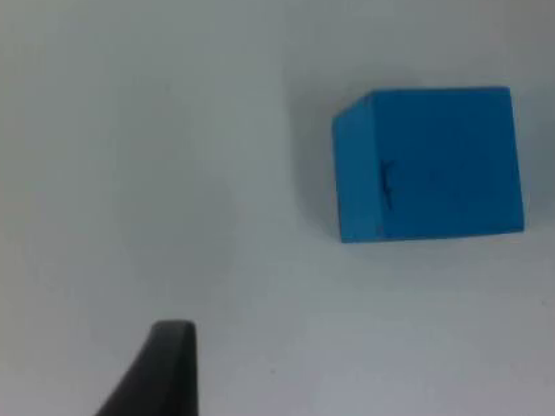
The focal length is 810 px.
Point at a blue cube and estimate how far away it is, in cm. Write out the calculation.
Location: (429, 163)
Edges: (333, 170), (517, 156)
Size in the image = sqrt((517 - 333)**2 + (170 - 156)**2) = 185 px
True size ~ 6.6 cm
Depth = focal length * true size / size in the image = 810 * 6.6 / 185 = 28.9 cm
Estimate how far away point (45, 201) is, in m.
0.297
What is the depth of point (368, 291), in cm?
30.7
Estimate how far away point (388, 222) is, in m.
0.264
